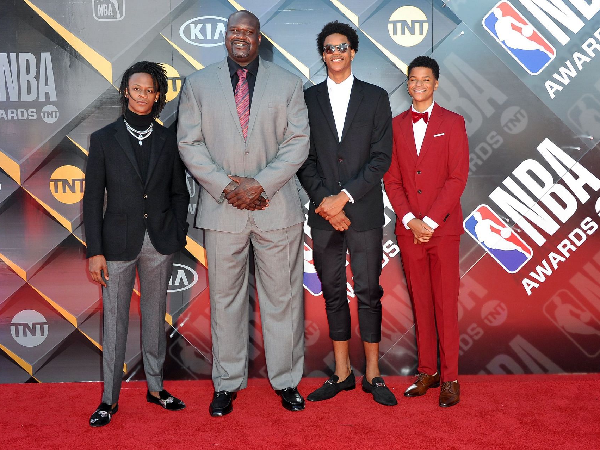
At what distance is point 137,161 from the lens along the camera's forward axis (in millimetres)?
2714

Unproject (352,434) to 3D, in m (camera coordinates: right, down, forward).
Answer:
(0.25, 1.00, 2.52)

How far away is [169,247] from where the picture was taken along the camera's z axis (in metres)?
2.75

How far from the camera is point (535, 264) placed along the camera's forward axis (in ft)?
11.2

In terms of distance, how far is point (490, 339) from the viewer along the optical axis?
135 inches

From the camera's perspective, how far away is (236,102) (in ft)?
9.08

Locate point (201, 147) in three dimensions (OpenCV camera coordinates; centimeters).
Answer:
(-52, -41, 275)

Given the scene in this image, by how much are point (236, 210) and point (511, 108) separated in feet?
6.22

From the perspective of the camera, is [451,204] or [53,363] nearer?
[451,204]

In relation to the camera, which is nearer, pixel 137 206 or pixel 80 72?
pixel 137 206

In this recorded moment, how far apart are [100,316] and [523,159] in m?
2.92

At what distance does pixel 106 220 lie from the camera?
2685 millimetres

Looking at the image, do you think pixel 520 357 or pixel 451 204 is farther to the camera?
pixel 520 357

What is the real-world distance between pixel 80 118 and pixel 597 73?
3.30 m

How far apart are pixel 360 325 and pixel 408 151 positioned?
3.41ft

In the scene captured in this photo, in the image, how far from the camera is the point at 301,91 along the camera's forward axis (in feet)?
9.38

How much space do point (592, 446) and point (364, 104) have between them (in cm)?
200

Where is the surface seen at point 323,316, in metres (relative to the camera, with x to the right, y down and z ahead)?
(0.16, 0.61, 3.48)

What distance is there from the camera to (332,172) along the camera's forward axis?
295 centimetres

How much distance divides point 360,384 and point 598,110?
2.28 m

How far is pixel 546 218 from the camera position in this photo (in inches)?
134
